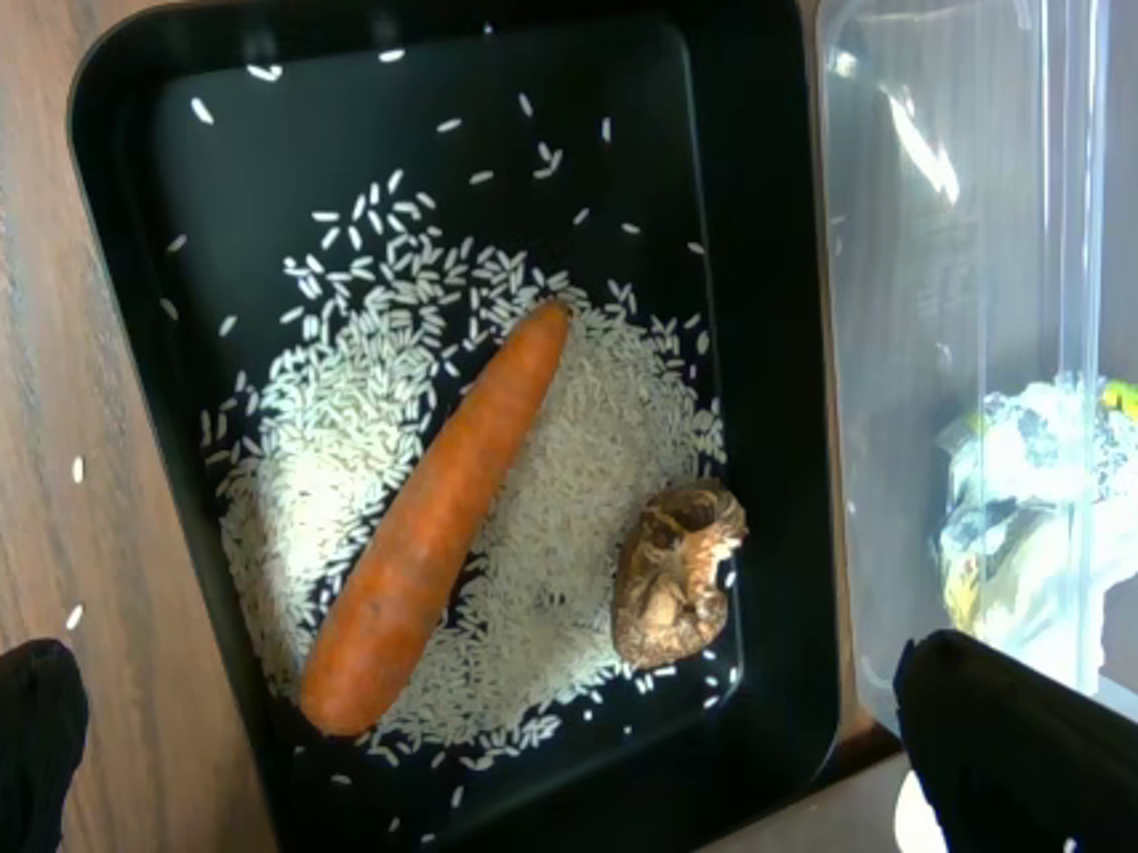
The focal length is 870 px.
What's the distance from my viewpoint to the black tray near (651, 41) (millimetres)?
258
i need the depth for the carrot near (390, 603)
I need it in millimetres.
235
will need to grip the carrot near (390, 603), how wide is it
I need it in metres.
0.024
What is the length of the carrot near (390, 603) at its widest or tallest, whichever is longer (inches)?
5.0
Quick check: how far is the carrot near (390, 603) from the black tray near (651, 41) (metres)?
0.180
